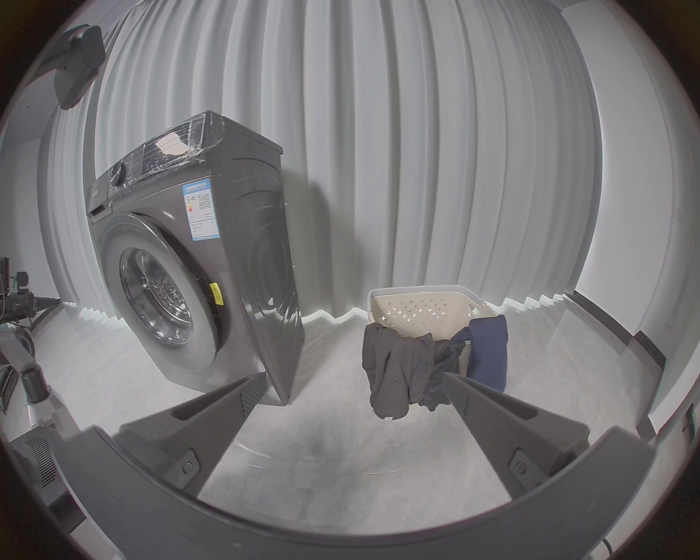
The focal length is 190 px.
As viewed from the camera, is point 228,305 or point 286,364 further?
point 286,364

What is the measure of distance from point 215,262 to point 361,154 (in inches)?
28.36

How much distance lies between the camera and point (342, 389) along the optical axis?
0.66 m

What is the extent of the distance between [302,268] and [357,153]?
58.6 centimetres

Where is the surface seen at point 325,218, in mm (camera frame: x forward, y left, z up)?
(790, 105, 263)

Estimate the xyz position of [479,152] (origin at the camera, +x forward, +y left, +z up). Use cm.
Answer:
(70.7, -63.0, 62.0)

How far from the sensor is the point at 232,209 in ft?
1.08

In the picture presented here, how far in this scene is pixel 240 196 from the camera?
1.156 feet

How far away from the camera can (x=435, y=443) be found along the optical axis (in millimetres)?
445

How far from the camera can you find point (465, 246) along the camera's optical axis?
885mm

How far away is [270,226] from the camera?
20.67 inches

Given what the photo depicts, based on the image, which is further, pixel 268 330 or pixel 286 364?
pixel 286 364

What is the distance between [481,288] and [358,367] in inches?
31.89

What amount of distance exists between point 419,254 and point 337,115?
698 millimetres

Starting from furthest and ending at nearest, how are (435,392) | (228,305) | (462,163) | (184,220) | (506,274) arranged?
(506,274) → (462,163) → (435,392) → (228,305) → (184,220)

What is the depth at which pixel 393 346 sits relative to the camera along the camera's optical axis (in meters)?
0.40

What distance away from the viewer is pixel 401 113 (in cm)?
63.1
